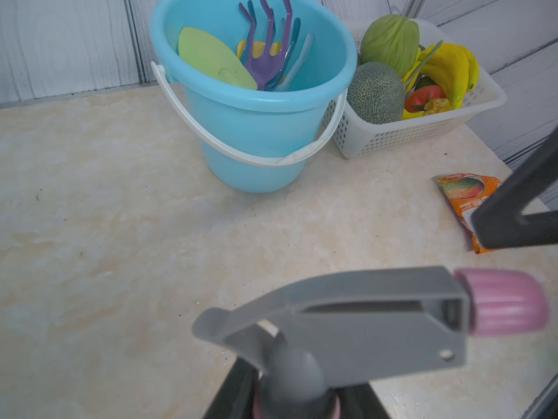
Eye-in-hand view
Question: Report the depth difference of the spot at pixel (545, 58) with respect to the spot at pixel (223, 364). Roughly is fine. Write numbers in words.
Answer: Twenty-two centimetres

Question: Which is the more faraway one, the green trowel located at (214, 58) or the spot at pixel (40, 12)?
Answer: The spot at pixel (40, 12)

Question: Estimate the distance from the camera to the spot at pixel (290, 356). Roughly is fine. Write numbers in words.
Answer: Six centimetres

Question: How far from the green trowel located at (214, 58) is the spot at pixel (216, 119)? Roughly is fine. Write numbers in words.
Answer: Nine centimetres

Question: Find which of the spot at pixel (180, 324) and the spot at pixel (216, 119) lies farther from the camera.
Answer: The spot at pixel (180, 324)

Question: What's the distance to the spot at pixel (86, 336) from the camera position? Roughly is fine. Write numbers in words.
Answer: Twenty-five centimetres

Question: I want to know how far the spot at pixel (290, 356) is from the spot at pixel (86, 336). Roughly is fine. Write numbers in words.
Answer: Thirty centimetres

